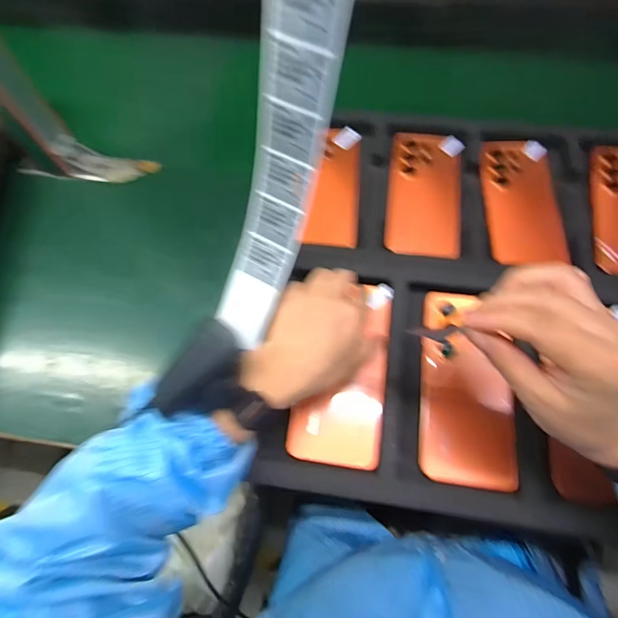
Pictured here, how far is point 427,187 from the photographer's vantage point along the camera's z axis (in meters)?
0.47

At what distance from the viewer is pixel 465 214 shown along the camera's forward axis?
45.8 centimetres

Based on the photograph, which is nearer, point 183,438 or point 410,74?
point 183,438

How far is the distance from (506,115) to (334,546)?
79.3 cm

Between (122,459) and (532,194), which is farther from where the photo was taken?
(532,194)

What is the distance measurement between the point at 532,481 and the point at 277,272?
276 mm

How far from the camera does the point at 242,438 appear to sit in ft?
0.92

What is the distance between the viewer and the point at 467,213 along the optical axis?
1.502 feet

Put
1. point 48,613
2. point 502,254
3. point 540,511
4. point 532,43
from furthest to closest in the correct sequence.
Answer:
point 532,43 → point 502,254 → point 540,511 → point 48,613

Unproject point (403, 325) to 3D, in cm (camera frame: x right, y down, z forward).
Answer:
(9.1, 1.5, 37.5)

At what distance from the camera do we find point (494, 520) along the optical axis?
0.31 meters

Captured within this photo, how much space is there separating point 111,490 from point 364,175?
41.9 cm

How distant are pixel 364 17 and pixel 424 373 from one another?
2.763 feet

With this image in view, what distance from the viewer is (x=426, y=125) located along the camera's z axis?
0.49 m

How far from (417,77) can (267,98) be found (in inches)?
28.68

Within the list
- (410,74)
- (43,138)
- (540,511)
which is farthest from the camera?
(410,74)

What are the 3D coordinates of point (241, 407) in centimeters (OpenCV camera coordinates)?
(-4.7, 6.8, 27.0)

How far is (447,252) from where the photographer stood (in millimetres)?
439

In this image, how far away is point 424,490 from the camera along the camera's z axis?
0.33 meters

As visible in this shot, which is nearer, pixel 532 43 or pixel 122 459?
pixel 122 459

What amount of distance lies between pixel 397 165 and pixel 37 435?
1.752 feet

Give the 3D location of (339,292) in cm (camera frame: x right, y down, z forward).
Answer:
(2.6, -1.3, 32.8)

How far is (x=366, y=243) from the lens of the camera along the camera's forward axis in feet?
1.47
